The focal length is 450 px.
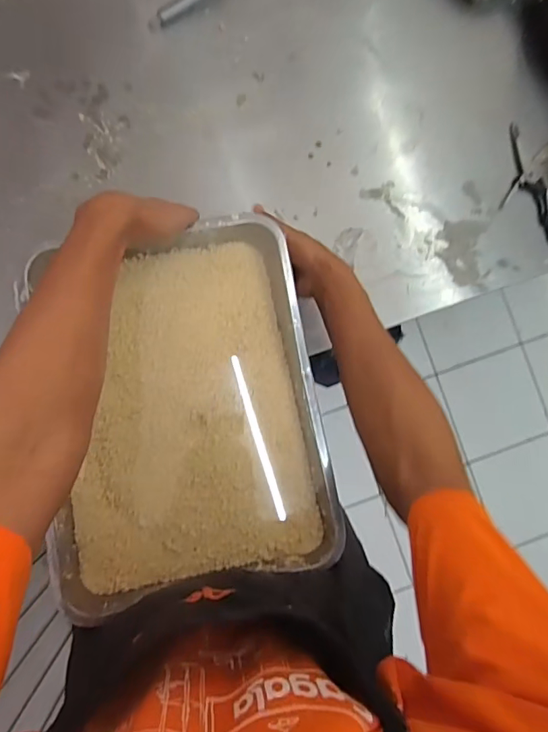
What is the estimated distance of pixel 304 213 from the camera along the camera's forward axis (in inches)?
25.52

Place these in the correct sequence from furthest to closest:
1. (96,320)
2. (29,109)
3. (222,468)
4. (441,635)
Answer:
(29,109) > (222,468) > (96,320) > (441,635)

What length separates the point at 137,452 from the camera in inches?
19.03

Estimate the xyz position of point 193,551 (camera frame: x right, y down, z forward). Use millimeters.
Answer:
(-85, 193, 476)

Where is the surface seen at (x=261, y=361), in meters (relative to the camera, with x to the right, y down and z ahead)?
(-0.015, -0.006, 0.517)

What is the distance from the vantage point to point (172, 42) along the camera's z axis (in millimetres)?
631

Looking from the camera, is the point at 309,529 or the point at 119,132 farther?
the point at 119,132

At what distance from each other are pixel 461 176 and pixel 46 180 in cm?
59.4

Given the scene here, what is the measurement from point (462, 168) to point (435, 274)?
161mm

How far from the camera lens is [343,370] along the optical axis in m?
0.486

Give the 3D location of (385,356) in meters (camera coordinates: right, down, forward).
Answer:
(0.109, -0.010, 0.457)

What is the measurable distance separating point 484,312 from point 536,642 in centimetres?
142.7

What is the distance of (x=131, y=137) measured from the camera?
2.051 ft

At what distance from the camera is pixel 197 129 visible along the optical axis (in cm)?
63.5

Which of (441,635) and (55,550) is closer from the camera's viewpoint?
(441,635)

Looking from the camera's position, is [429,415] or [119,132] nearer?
[429,415]

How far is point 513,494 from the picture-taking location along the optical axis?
1.645 meters

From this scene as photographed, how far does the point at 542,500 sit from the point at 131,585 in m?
1.544

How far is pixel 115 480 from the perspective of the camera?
47.9 cm

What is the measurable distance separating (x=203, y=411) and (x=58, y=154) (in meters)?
0.430

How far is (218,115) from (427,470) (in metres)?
0.550

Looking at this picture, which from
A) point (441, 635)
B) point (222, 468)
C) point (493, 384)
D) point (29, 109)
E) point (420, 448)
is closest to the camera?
point (441, 635)

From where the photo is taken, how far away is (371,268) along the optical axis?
2.150 ft
